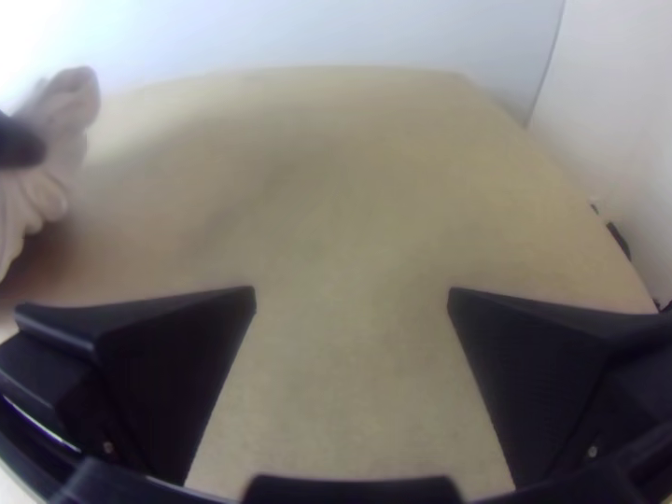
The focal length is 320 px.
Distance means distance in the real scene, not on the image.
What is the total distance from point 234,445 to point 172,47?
570 millimetres

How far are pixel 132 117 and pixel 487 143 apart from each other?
0.396 metres

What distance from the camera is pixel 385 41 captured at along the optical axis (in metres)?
0.467

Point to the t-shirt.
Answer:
(60, 139)

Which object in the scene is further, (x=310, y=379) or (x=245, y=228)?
(x=245, y=228)

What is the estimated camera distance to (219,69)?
1.526ft

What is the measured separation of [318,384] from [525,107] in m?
0.757

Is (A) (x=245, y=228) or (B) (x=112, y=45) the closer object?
(A) (x=245, y=228)

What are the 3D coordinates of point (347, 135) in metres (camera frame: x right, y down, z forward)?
(0.010, -0.103, 0.273)

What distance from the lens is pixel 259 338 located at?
0.157m

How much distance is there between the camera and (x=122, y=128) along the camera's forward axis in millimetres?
280

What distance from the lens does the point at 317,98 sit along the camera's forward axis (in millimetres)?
319

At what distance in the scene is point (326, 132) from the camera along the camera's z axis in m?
0.275

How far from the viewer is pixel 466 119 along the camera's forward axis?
12.19 inches

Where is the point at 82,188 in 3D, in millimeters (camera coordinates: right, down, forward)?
(-232, -49, 220)

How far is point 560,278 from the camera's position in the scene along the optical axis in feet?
0.595

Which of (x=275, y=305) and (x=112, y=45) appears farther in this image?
(x=112, y=45)

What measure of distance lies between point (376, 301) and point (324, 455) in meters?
0.086
